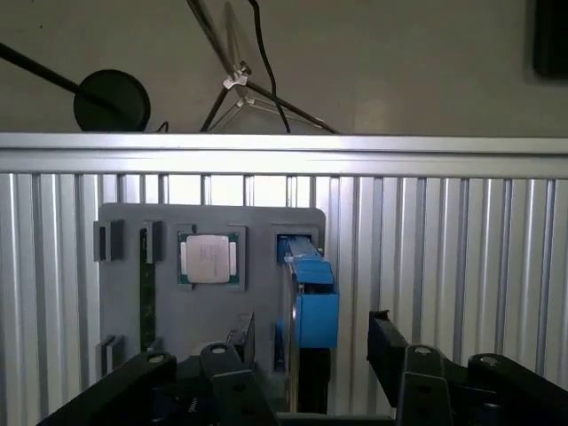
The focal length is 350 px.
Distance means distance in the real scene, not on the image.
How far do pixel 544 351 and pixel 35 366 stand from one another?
48.5 cm

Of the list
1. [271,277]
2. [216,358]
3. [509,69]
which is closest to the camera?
[216,358]

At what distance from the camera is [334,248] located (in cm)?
32.5

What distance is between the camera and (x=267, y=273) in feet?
1.05

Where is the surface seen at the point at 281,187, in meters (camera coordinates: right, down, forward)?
(-0.002, -0.028, 0.323)

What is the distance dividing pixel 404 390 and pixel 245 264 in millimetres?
241

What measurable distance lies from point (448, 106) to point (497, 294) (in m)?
0.96

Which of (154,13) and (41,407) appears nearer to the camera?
(41,407)

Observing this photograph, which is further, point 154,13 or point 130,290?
point 154,13

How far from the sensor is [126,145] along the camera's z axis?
12.71 inches

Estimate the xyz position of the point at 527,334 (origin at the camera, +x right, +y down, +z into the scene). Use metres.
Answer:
(0.231, 0.110, 0.329)

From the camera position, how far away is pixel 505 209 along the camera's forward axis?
32.7 centimetres

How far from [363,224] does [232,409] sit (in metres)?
0.26

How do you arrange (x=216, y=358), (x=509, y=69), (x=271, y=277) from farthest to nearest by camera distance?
1. (x=509, y=69)
2. (x=271, y=277)
3. (x=216, y=358)

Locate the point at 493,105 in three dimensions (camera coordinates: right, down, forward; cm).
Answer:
(67.7, -36.3, 112.0)

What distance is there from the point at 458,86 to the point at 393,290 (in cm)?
103.8

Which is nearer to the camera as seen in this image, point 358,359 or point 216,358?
point 216,358

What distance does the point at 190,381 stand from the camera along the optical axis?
101 mm

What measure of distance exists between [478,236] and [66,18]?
138.4 cm

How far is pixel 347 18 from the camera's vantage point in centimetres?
111.0

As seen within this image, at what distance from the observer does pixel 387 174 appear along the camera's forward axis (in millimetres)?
322

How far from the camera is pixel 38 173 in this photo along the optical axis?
1.071 feet

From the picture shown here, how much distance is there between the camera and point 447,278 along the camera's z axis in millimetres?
326
